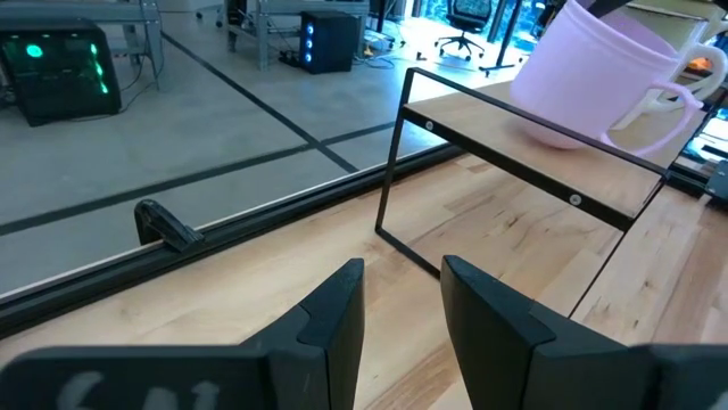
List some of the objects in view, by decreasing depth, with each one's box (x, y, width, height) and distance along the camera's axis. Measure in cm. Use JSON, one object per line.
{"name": "black computer tower", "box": [299, 11, 59, 63], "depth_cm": 343.4}
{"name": "black computer tower", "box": [0, 18, 121, 108], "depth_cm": 208.5}
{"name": "black plastic clamp", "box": [134, 199, 71, 54], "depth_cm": 33.6}
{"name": "pink mug", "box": [511, 0, 191, 156], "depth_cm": 25.2}

